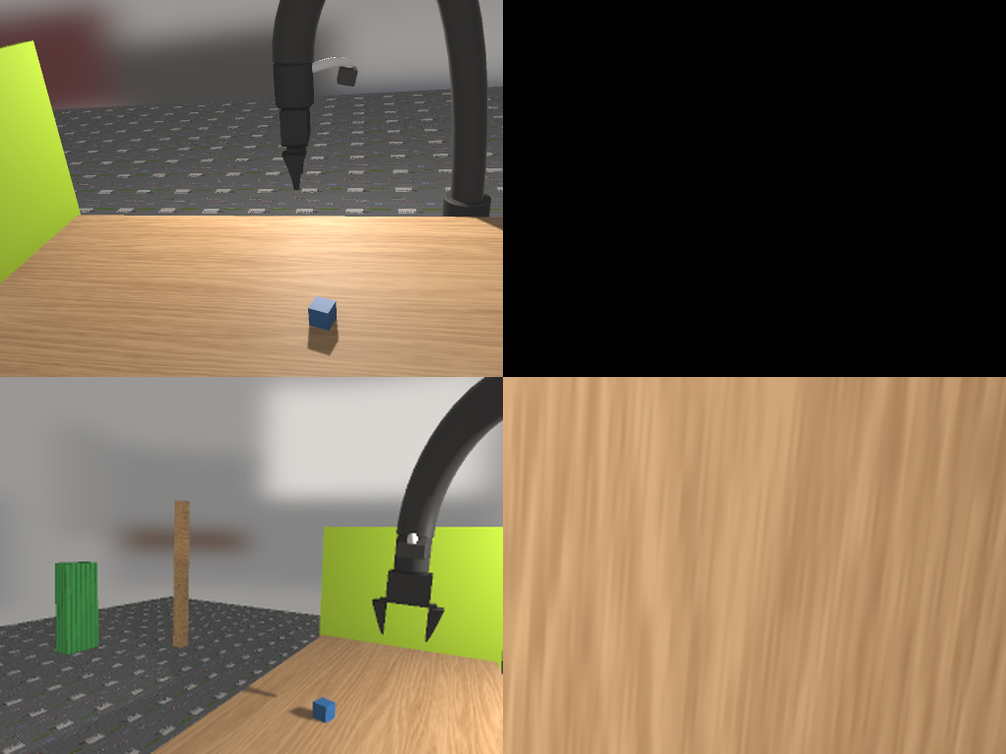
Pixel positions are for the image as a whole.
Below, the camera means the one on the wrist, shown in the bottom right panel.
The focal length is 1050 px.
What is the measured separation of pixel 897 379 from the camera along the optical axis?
32.3cm

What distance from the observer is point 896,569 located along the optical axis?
337 millimetres

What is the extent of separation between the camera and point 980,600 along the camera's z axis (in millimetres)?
343

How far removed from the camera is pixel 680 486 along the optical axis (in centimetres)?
32.3

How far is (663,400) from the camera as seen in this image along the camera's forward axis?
0.32 meters

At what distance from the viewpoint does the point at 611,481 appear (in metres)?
0.32

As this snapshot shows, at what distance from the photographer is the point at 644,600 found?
329 millimetres

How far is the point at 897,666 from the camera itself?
345mm
